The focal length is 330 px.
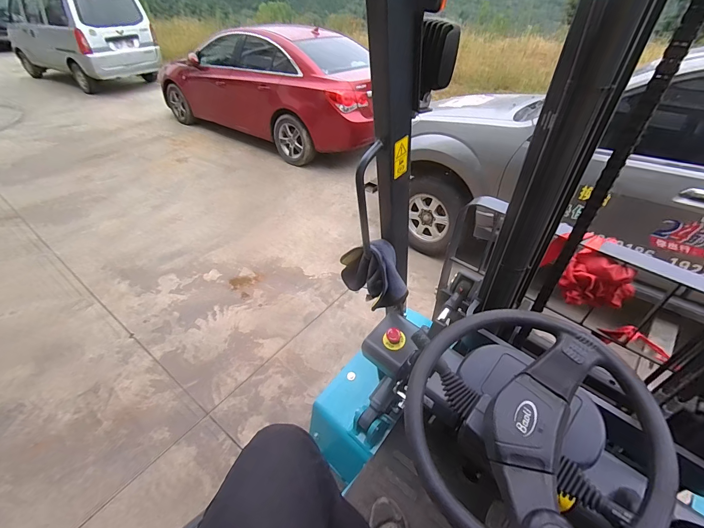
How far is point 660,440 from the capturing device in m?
0.357

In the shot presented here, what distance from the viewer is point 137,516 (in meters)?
1.387

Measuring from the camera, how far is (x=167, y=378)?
72.75 inches

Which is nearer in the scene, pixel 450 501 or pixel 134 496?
pixel 450 501

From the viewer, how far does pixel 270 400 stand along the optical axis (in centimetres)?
179.7

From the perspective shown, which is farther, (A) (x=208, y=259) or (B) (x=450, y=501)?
(A) (x=208, y=259)

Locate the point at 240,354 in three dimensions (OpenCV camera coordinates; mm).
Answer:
(-678, 550, 2009)

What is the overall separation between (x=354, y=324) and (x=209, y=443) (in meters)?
1.026

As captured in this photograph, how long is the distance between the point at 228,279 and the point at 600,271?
7.398 feet

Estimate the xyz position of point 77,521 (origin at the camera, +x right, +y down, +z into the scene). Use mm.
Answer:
(-1117, 1047, 1346)

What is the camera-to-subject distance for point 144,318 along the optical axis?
215.3 centimetres

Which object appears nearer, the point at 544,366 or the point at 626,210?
the point at 544,366

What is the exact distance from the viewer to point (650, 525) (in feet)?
1.074

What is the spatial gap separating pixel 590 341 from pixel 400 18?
0.486m

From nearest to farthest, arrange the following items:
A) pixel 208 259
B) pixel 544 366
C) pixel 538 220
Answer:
1. pixel 544 366
2. pixel 538 220
3. pixel 208 259

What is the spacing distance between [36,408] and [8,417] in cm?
10.9

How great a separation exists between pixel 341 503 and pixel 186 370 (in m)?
1.550

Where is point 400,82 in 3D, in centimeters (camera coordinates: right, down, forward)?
(7.3, -27.5, 50.0)

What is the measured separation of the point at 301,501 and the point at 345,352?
1431 millimetres

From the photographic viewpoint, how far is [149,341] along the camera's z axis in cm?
202.7

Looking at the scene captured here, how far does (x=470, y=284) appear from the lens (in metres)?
1.116

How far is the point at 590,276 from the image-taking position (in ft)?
3.264

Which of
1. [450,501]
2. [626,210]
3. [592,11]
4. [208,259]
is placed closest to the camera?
[450,501]
